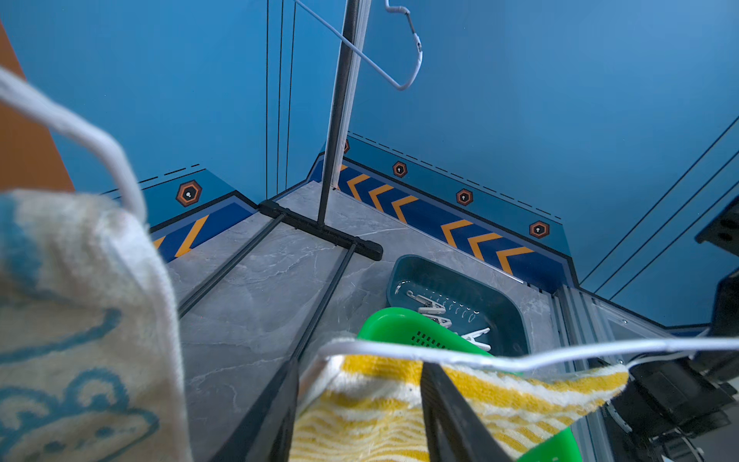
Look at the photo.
pixel column 273, row 291 camera range	47.0cm.
pixel column 623, row 425 depth (from camera)	40.7cm.
depth to pixel column 612, row 76	50.0cm.
pixel column 516, row 204 depth	67.2cm.
straight-line distance pixel column 273, row 291 to pixel column 612, row 76	74.9cm.
pixel column 347, row 174–pixel column 463, row 312 distance	53.8cm.
